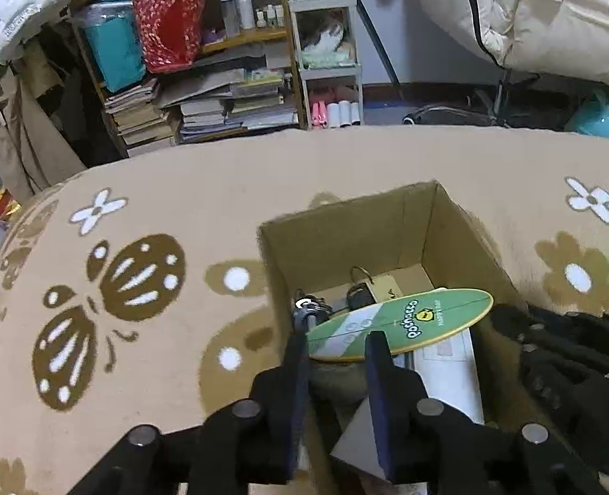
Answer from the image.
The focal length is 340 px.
Measured from the camera, pixel (186, 82) sits behind pixel (601, 155) by 25.4 inches.
Measured from the camera, pixel (296, 104) sits behind pixel (163, 28) by 13.6 inches.
Measured from the camera, pixel (154, 18) sits behind pixel (430, 474) by 27.0 inches.
Pixel (231, 102) has a depth from the camera of 44.5 inches.
The distance from pixel (154, 18) to pixel (296, 104) is 22.4 inches.
